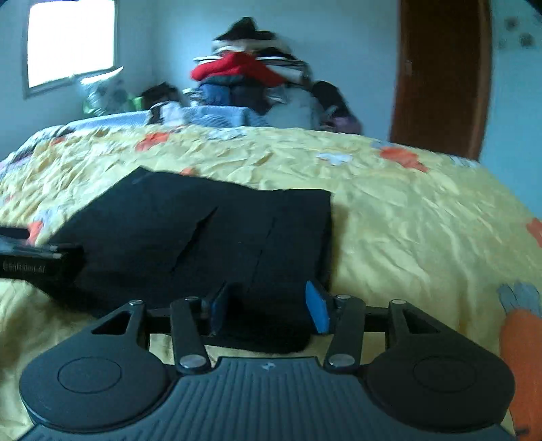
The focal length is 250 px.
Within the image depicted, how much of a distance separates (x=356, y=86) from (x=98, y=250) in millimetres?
2496

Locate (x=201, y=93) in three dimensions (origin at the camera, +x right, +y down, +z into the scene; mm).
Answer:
(-543, -1035, 1705)

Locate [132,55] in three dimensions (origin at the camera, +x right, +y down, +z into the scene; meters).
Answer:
(-1.626, -2.014, 2.123)

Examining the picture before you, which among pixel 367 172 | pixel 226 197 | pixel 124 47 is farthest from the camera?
pixel 124 47

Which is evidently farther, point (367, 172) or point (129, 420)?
point (367, 172)

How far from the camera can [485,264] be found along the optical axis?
19.4cm

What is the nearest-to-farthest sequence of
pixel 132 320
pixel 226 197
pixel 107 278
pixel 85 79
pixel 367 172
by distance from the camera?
pixel 132 320 < pixel 107 278 < pixel 226 197 < pixel 367 172 < pixel 85 79

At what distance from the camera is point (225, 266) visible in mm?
175

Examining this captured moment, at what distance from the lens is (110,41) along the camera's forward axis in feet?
5.902

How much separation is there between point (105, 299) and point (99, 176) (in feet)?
1.158

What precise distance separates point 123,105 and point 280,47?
1.589m

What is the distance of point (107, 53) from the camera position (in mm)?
1834

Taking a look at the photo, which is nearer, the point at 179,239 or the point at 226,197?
the point at 179,239

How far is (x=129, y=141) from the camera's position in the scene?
0.589 metres

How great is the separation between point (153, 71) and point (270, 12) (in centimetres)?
160.3

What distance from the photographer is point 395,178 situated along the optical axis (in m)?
0.363

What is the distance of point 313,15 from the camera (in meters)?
1.759

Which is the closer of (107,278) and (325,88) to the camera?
(107,278)

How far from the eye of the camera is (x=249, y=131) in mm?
601

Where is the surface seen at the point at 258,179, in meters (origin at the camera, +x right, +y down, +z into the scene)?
(-0.019, -0.067, 0.347)

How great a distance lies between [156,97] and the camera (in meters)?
2.381

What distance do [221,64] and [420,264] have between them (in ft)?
6.388

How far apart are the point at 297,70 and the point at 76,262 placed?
7.118ft
